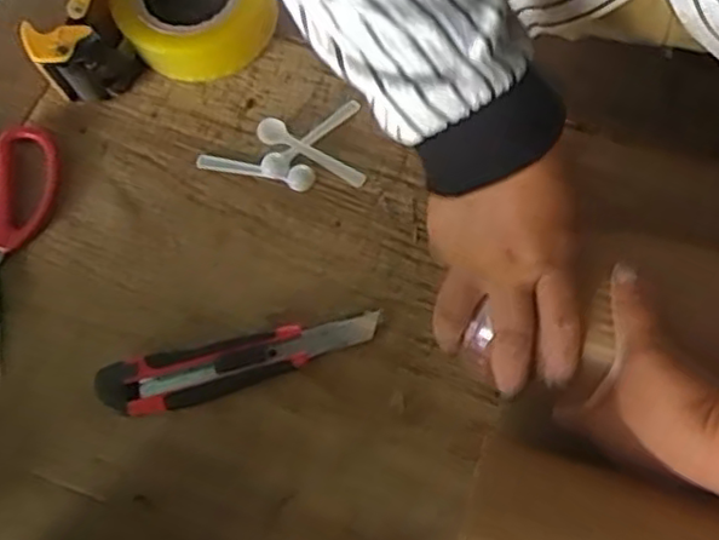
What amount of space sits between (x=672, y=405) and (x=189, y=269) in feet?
1.17

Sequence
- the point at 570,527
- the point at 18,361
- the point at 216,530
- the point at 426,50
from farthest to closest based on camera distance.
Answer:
1. the point at 18,361
2. the point at 216,530
3. the point at 570,527
4. the point at 426,50

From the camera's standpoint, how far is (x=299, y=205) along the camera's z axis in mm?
596

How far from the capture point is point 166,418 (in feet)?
1.80

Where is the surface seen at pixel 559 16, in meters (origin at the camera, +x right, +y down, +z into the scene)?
(0.127, -0.160, 0.462)

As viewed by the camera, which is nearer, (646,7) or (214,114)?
(646,7)

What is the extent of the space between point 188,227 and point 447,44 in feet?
1.01

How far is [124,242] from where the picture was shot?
605 millimetres

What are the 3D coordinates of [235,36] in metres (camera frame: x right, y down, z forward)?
(-0.095, -0.184, 0.610)

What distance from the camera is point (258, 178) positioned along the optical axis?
1.992ft

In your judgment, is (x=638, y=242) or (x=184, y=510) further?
(x=184, y=510)

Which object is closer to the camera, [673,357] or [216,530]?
[673,357]

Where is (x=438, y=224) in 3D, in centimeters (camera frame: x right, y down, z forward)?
(4.5, -2.6, 42.4)

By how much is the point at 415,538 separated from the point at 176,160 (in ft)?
1.08

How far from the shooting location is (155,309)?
1.902ft

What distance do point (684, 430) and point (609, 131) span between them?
0.979 ft

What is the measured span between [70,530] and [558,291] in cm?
34.9

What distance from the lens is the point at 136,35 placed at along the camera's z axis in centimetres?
60.9

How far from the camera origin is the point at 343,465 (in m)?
0.53

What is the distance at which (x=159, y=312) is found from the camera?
1.895 ft

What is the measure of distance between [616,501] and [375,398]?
0.615 feet

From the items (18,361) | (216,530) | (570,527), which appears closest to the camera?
(570,527)

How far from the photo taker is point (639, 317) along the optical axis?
40.3cm
